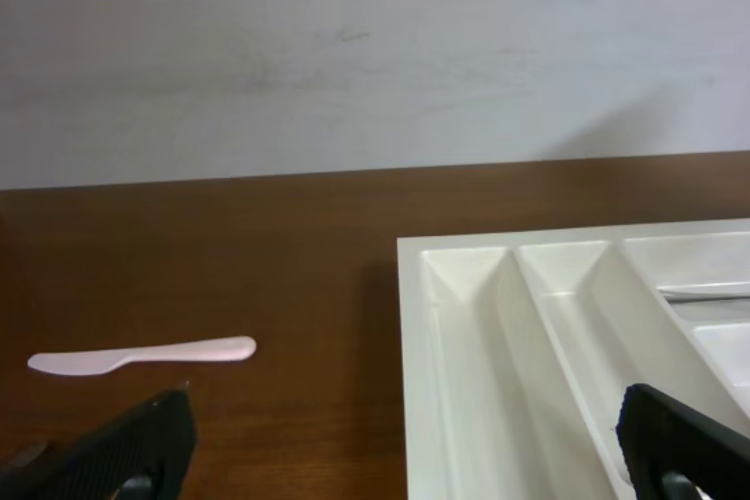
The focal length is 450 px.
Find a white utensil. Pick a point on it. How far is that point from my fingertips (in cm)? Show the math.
Where the fingertips would meet: pixel (406, 410), depth ≈ 9.5 cm
White utensil: pixel (234, 347), depth ≈ 34.0 cm
Ahead = object depth − fingertip depth = 34.0 − 9.5 = 24.5 cm
Right of the fingertips ≈ -13.3 cm
Down from the fingertips ≈ 3.9 cm
Distance = √(ahead² + right² + down²) = √(24.5² + (-13.3)² + 3.9²) = 28.1 cm
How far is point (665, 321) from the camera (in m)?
0.29
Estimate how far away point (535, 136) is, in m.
0.60
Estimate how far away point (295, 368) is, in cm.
32.6
